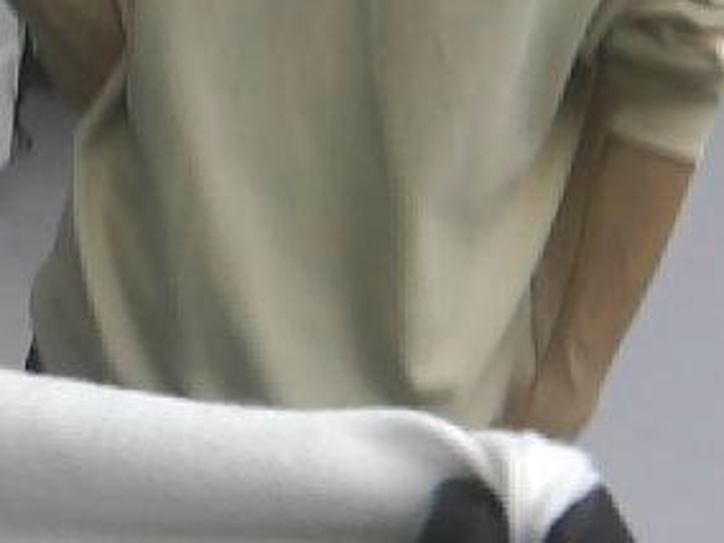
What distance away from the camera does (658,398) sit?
8.481ft

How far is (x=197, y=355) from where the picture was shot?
87.9 cm

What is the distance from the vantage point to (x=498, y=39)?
2.459 feet

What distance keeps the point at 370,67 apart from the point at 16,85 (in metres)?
2.178

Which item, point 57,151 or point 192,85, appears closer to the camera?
point 192,85

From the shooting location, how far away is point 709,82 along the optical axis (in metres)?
0.794

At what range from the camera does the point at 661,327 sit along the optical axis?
2830 millimetres

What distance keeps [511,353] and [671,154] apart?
0.204m

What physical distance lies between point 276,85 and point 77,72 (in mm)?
148

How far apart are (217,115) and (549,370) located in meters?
0.313

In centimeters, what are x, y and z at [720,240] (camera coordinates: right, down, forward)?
(94.6, -8.0, 325.3)

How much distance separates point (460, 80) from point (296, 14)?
0.351 ft

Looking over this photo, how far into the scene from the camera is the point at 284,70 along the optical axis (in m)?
0.792

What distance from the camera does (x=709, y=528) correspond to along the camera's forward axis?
2.259m

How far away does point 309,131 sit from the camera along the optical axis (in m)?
0.811

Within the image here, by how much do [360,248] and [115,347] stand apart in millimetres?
188

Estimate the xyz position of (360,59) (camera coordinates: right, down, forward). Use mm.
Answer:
(-1, -131, 779)

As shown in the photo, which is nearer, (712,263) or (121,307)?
(121,307)

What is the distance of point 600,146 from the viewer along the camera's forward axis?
2.791 ft

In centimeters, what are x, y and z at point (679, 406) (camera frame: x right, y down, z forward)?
(66.1, 28.3, 258.1)

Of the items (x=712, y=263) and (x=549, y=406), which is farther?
(x=712, y=263)
